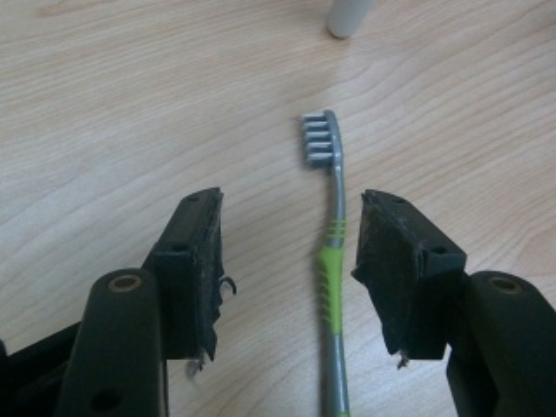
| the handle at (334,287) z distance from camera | 6.6 in |
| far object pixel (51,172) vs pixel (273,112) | pixel (273,112) |
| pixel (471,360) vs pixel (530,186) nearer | pixel (471,360) |
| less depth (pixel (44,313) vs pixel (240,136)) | pixel (44,313) |
